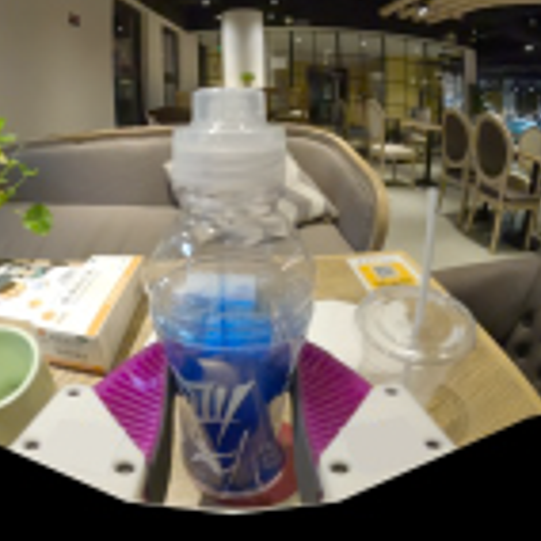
> How far does the camera sit from the surface at (32, 161), in meters?
1.21 m.
> Does the surface at (81, 1) appear closer to the camera than the surface at (207, 47) in this picture? Return a boolean.
True
> What distance separates the surface at (219, 5) from the camera, in meters?
3.86 m.
> Say the depth of the surface at (139, 51). I need it in meters.
3.49 m.
> what is distance between the surface at (139, 51) and the surface at (219, 5)
I need it in meters.
1.57 m.
> what is distance of the surface at (196, 28) to the camera
I need it in meters.
4.66 m.
